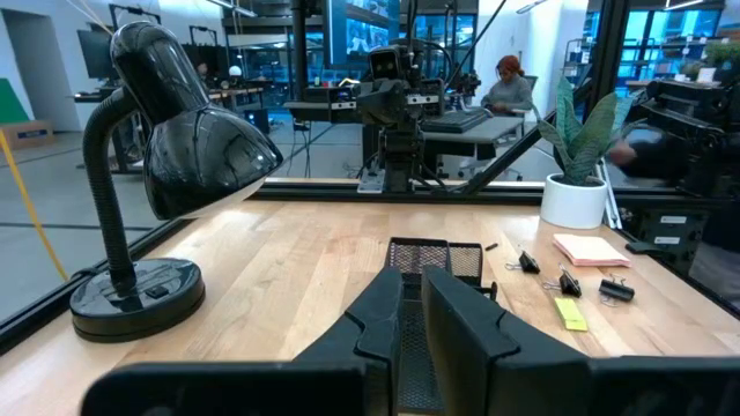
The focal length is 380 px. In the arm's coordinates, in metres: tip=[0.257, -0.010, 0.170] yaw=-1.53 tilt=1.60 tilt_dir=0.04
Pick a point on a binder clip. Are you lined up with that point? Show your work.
Binder clip: pixel (613, 289)
Spot straight below the gripper: below the image
Offset right in the image ≈ 0.271 m
Offset up in the image ≈ 0.284 m
Image right, in the arm's axes = (cos(yaw), sin(yaw)) = (cos(-1.53), sin(-1.53)) = (0.041, -0.999)
Image up, in the arm's axes = (-sin(yaw), cos(yaw)) = (0.999, 0.041)
Move = offset right · image right + offset up · image up = 0.271 · (0.041, -0.999) + 0.284 · (0.999, 0.041) = (0.295, -0.259) m
Goal = tip + move = (0.257, -0.010) + (0.295, -0.259) = (0.552, -0.269) m
Distance to move = √(0.295² + (-0.259)²) = 0.393 m
Lined up (within 0.02 m)? 0.393 ≥ 0.02, so no
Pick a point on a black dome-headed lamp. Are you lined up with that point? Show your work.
Black dome-headed lamp: pixel (212, 157)
Spot straight below the gripper: below the image
Offset right in the image ≈ -0.152 m
Offset up in the image ≈ 0.228 m
Image right, in the arm's axes = (cos(yaw), sin(yaw)) = (cos(-1.53), sin(-1.53)) = (0.041, -0.999)
Image up, in the arm's axes = (-sin(yaw), cos(yaw)) = (0.999, 0.041)
Move = offset right · image right + offset up · image up = -0.152 · (0.041, -0.999) + 0.228 · (0.999, 0.041) = (0.222, 0.161) m
Goal = tip + move = (0.257, -0.010) + (0.222, 0.161) = (0.479, 0.151) m
Distance to move = √(0.222² + 0.161²) = 0.274 m
Lined up (within 0.02 m)? 0.274 ≥ 0.02, so no
